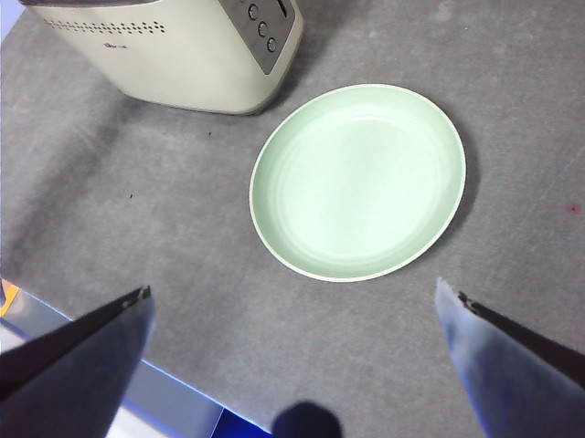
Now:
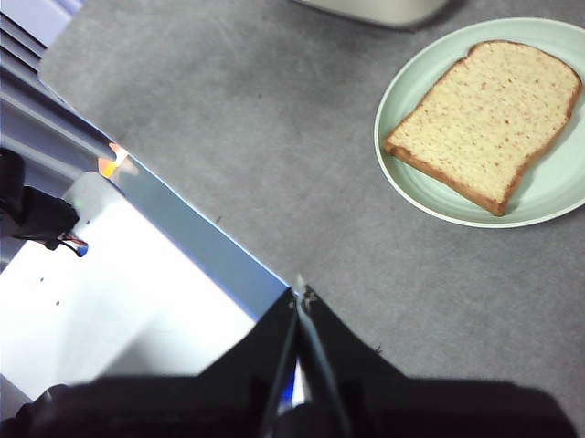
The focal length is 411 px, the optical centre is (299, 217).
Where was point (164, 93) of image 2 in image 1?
[35, 210]
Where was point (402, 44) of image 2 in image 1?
[252, 126]
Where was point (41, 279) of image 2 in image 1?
out of view
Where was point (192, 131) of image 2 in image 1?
[68, 244]
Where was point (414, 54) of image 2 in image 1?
[264, 134]
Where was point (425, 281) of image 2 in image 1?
[312, 347]
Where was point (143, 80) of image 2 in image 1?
[12, 201]
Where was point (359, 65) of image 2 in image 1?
[218, 151]
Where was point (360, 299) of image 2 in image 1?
[257, 381]
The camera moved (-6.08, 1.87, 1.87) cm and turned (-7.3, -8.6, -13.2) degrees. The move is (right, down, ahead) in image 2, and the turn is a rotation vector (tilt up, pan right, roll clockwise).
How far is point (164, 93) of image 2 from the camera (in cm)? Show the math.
In image 1: (35, 210)
Lens distortion: small
With the camera's turn undone = (35, 210) rotated by (7.3, 8.6, 13.2) degrees = (124, 110)
Shift in x = 124 - 164 = -40 px
Pixels from centre = 124 - 299 = -175 px
Depth = (focal length * move right - pixels from centre * move ahead) / shift = (411 * (-6.08) - (-175) * 1.87) / (-40) = (-2498.88 - (-327.25)) / (-40) = -2171.63 / (-40) = 54.3 cm
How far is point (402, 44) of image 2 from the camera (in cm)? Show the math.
In image 1: (252, 126)
Lens distortion: small
With the camera's turn undone = (252, 126) rotated by (7.3, 8.6, 13.2) degrees = (342, 68)
Shift in x = 342 - 402 = -60 px
Pixels from centre = 342 - 299 = 43 px
Depth = (focal length * move right - pixels from centre * move ahead) / shift = (411 * (-6.08) - 43 * 1.87) / (-60) = (-2498.88 - 80.41) / (-60) = -2579.29 / (-60) = 43.0 cm
